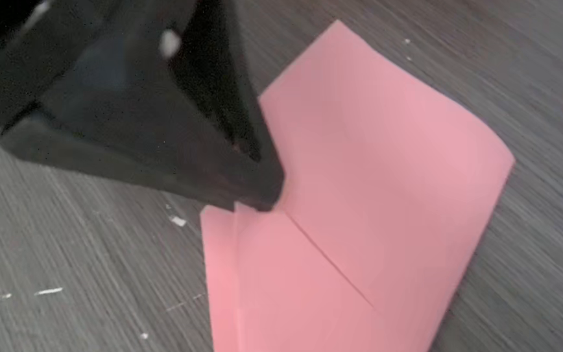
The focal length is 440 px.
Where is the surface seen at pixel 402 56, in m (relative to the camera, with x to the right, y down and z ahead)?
(0.059, -0.056, 0.245)

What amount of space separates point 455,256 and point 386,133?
0.059 m

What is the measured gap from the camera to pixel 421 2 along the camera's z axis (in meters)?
0.271

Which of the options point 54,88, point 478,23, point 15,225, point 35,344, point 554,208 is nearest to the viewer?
point 54,88

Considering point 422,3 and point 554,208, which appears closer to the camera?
point 554,208

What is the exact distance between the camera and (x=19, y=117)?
0.279 ft

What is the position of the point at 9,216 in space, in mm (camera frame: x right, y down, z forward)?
(-117, 16, 171)

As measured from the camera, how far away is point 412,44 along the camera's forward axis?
0.251m

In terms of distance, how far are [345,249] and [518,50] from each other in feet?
0.493

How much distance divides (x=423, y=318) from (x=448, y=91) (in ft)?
0.373

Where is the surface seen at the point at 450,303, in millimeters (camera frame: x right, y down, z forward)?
(61, 45, 169)

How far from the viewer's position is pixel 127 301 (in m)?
0.156

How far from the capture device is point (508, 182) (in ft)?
0.669

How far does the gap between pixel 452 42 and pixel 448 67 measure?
0.062 feet

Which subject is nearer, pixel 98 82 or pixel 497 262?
pixel 98 82

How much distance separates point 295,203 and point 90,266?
8.6 centimetres

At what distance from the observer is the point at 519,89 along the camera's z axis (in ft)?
0.777

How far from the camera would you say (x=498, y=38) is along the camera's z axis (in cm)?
25.8

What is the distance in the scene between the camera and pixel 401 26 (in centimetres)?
25.8

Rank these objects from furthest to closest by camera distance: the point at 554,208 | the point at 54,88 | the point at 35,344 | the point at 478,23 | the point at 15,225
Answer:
the point at 478,23
the point at 554,208
the point at 15,225
the point at 35,344
the point at 54,88

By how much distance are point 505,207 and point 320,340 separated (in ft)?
0.318

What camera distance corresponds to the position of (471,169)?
0.204m

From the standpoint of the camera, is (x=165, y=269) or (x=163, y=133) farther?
(x=165, y=269)
